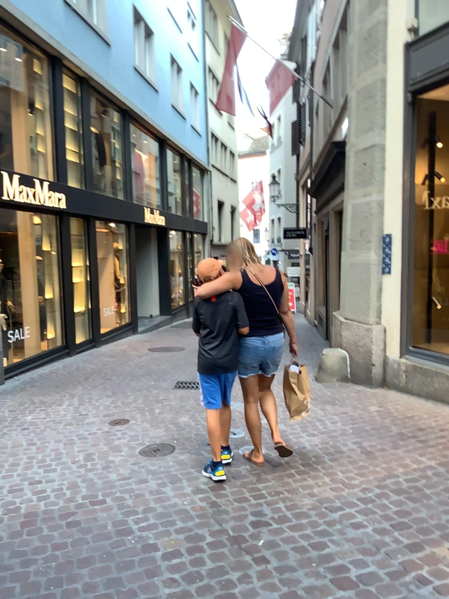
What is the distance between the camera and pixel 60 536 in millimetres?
2625

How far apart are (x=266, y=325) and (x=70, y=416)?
2.46 metres

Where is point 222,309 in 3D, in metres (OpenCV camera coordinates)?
(-0.01, 0.11, 3.29)

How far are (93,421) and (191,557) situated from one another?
2474mm

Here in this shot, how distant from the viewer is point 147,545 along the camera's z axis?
252cm

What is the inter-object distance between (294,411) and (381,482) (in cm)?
78

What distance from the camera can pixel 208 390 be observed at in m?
3.35

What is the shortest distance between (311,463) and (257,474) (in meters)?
0.43

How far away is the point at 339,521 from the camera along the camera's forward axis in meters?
2.69

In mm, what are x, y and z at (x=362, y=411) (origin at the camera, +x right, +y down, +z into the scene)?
(1327, 1135, 4734)

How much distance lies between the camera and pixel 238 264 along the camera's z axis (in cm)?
337

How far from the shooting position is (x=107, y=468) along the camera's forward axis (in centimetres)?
354

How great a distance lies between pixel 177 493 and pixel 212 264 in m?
1.49

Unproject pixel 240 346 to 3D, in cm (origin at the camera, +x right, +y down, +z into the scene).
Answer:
(12, 37, 340)

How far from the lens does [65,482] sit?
3.31 m

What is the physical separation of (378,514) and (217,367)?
130cm

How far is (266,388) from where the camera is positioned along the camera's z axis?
359cm

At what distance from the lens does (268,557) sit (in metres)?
2.39
